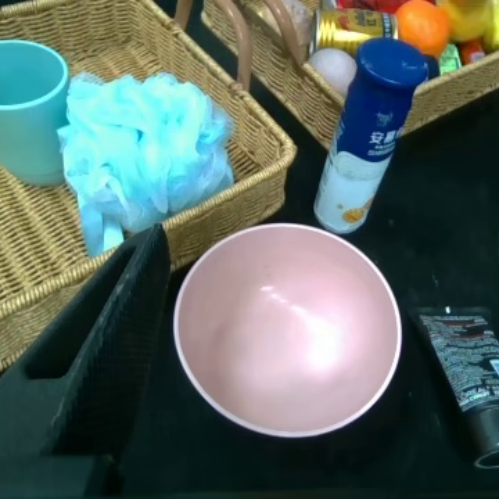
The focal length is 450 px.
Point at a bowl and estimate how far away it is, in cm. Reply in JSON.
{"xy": [286, 329], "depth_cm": 35.2}
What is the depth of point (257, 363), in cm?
33.3
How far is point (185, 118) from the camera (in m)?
0.327
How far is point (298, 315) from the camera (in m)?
0.357
